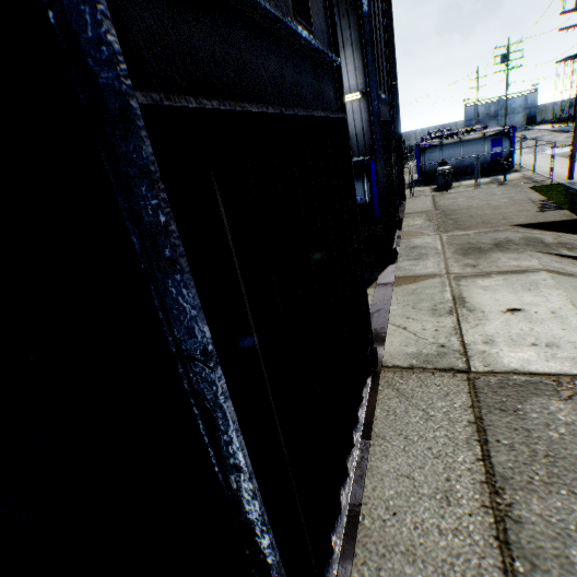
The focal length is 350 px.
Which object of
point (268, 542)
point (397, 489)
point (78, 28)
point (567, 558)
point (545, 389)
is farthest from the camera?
point (545, 389)

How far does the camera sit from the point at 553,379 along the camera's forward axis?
5.51 metres

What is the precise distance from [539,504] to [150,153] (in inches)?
199

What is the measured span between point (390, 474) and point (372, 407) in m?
1.23

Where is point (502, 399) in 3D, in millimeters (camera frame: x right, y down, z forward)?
(3263, 1700, 5338)

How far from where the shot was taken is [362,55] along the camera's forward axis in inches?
683

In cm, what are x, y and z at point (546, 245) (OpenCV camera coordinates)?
(807, -134, 1098)

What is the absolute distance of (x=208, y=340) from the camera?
1654mm

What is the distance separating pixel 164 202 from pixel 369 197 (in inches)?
676

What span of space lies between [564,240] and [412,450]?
1055 centimetres

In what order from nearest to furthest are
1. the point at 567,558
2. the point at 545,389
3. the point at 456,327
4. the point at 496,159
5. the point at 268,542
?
the point at 268,542, the point at 567,558, the point at 545,389, the point at 456,327, the point at 496,159

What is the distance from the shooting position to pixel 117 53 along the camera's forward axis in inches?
48.7

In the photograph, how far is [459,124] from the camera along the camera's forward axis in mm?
67046

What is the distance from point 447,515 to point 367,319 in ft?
10.6

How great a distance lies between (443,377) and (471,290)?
3702 millimetres

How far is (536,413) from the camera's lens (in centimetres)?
498

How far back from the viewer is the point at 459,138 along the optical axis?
91.5ft

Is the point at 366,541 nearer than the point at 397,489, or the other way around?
the point at 366,541

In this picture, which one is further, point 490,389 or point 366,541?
point 490,389

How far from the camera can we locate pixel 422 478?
439 centimetres

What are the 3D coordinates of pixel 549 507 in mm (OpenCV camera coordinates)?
(2843, 2395, 3798)

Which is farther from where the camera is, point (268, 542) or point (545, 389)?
point (545, 389)

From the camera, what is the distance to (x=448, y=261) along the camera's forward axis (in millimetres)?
10843
